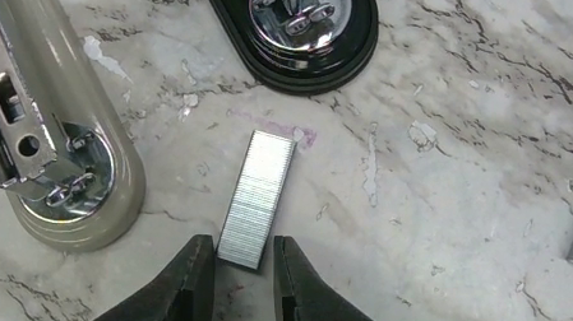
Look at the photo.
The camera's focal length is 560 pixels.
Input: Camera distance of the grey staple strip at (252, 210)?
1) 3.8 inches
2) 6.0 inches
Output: 2) 6.0 inches
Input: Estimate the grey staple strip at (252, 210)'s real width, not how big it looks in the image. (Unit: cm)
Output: 1.2 centimeters
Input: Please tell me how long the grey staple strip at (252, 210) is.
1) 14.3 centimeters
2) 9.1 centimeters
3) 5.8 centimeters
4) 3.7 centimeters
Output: 4) 3.7 centimeters
